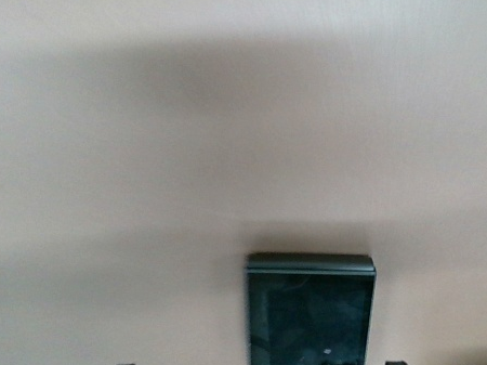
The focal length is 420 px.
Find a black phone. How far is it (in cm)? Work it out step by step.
Position in the image: (310, 299)
Opposite edges: (249, 316), (369, 319)
Size in pixels = sqrt((369 - 249)^2 + (319 - 316)^2) = 120 px
Physical size: about 6.9 cm
Distance from the camera = focal length * physical size / size in pixels = 420 * 6.9 / 120 = 24.1 cm
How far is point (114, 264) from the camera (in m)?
0.247
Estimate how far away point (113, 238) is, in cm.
24.1
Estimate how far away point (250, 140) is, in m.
0.218
